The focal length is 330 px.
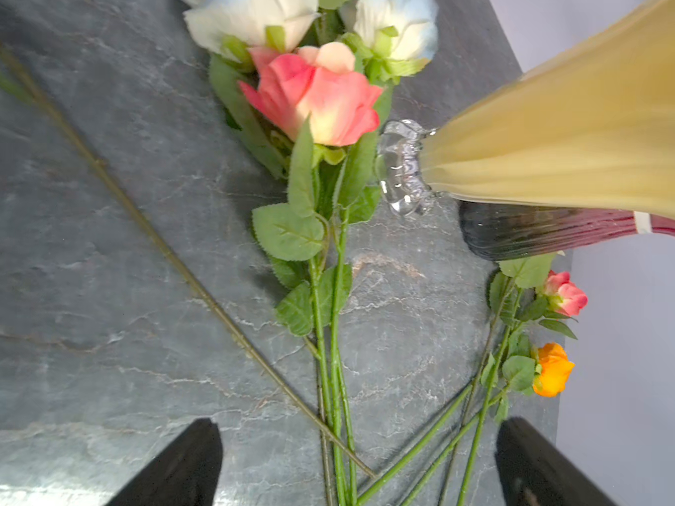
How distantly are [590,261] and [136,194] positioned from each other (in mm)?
840

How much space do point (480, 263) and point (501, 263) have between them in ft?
0.094

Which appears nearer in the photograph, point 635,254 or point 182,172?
point 182,172

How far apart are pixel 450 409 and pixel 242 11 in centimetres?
37.9

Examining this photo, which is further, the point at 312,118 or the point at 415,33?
the point at 415,33

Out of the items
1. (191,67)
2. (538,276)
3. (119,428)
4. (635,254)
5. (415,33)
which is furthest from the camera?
(635,254)

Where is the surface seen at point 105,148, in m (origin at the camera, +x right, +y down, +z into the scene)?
(-0.116, -0.049, 0.173)

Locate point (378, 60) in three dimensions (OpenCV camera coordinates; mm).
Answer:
(32, -139, 255)

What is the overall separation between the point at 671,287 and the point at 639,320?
81 mm

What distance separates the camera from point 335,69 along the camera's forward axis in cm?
20.0

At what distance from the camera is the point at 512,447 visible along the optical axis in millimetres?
83

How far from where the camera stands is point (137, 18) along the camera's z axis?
0.183m

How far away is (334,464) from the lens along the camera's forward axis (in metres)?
0.263

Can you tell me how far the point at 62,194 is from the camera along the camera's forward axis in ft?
0.532

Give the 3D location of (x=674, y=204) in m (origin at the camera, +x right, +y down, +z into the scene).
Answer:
(0.186, -0.025, 0.175)

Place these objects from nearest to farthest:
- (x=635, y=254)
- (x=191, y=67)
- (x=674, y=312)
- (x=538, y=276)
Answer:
(x=191, y=67), (x=538, y=276), (x=674, y=312), (x=635, y=254)

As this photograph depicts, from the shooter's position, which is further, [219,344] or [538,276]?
[538,276]

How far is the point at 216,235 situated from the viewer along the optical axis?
209 mm

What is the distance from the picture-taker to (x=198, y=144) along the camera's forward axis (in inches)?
8.01

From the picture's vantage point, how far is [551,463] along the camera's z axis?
71 millimetres

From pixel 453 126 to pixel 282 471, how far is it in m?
0.265

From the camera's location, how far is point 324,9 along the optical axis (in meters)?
0.238

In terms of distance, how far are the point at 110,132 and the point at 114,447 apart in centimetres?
14.8
